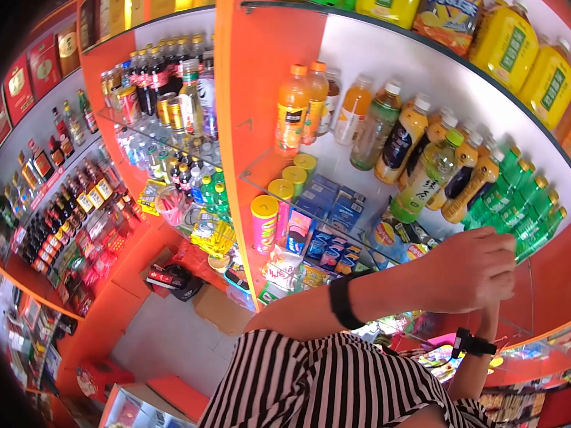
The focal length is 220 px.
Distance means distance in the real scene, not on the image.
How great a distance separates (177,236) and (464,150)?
173.1 centimetres

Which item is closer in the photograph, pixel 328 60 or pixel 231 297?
pixel 328 60

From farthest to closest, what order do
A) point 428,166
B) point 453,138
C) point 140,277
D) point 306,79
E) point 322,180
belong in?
point 140,277 → point 322,180 → point 306,79 → point 428,166 → point 453,138

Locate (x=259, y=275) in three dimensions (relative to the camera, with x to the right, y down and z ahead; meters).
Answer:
(-0.127, 0.295, 1.029)

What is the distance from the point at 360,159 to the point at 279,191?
0.224 metres

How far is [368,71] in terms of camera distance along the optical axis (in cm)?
42.4

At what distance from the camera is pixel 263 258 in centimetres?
98.6

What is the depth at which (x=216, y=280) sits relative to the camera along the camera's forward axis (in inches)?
63.01

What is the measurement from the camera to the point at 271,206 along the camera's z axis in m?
0.550

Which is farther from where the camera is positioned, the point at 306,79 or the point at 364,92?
the point at 364,92

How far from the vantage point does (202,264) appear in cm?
151.1

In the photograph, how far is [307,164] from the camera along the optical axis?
652mm

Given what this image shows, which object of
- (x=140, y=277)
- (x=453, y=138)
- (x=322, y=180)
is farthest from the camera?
(x=140, y=277)

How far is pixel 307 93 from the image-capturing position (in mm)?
382

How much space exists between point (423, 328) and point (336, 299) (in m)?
0.868

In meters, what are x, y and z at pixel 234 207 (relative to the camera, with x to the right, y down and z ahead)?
(-0.123, -0.015, 0.518)

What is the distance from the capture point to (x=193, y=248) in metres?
1.612

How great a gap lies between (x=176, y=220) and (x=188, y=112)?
30.86 inches

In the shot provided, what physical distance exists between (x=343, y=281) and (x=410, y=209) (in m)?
0.239

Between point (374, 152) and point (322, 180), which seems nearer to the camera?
point (374, 152)

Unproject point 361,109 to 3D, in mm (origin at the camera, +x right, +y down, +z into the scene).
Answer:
(175, -251, 457)

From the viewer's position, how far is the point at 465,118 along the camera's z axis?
33.2cm

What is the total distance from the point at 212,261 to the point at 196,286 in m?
0.633
